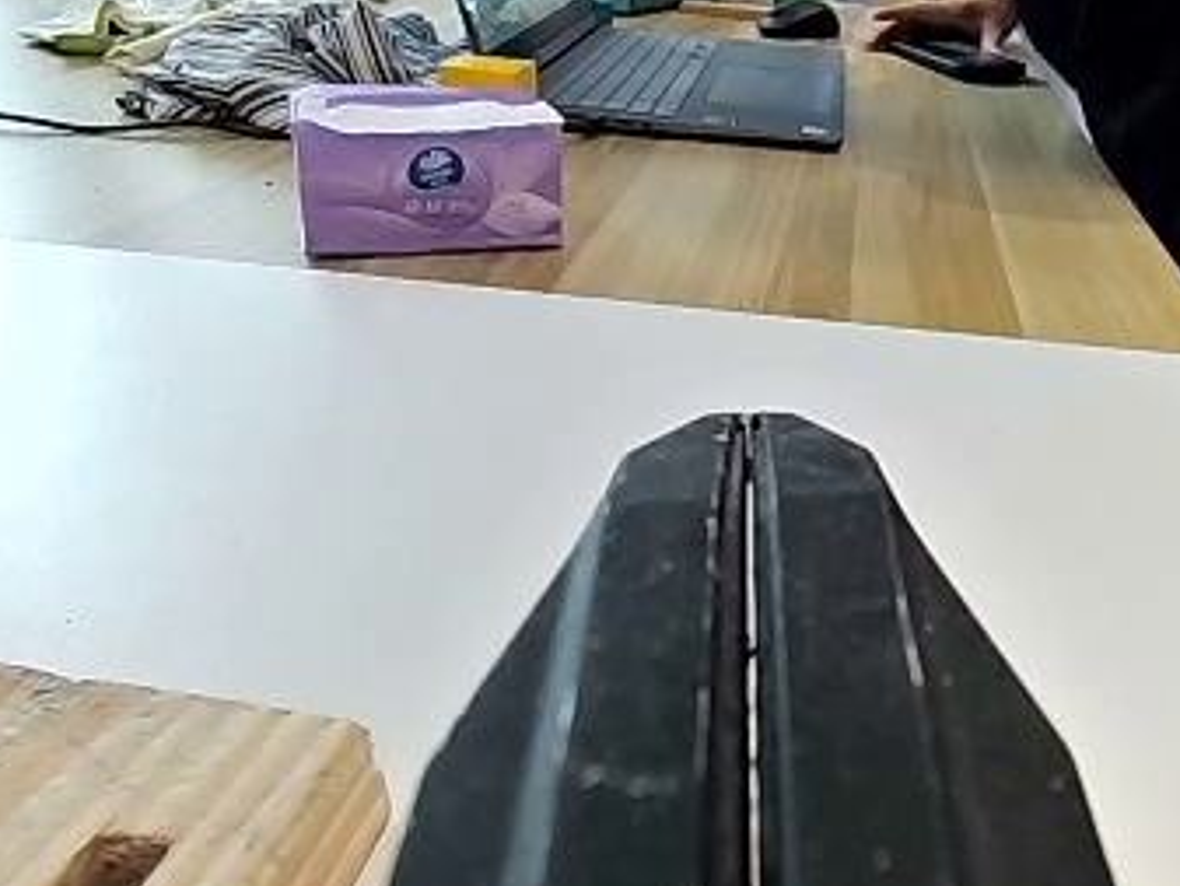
Quick check: is the purple tissue box at column 411, row 169 too wide for fingers that open to 30 cm?
Nope.
Right or left? Which way must the purple tissue box at column 411, row 169 be moved for it to appear horizontally centred in the photo?
Right.
